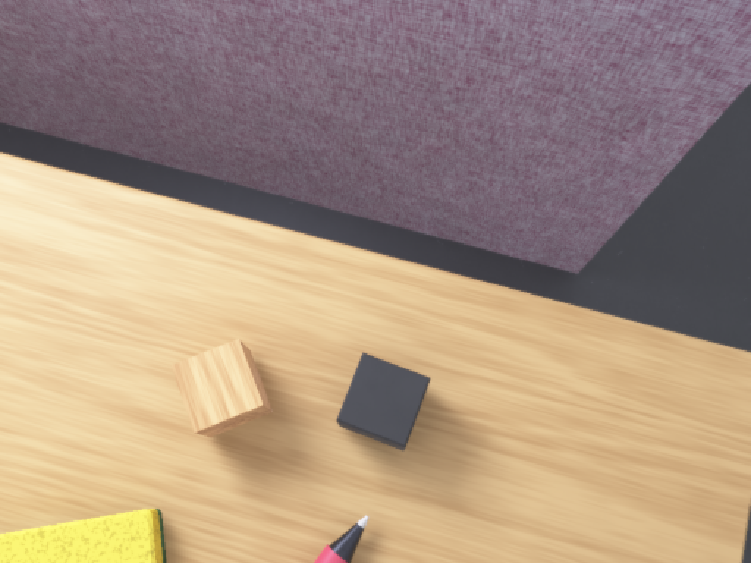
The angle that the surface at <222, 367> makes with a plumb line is 90 degrees.
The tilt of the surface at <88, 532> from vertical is 90 degrees.
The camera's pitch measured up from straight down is 15 degrees.
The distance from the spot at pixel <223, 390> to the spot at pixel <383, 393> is 9.1cm.
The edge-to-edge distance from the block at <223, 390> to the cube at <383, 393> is 4.2cm.
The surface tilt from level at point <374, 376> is 0 degrees.
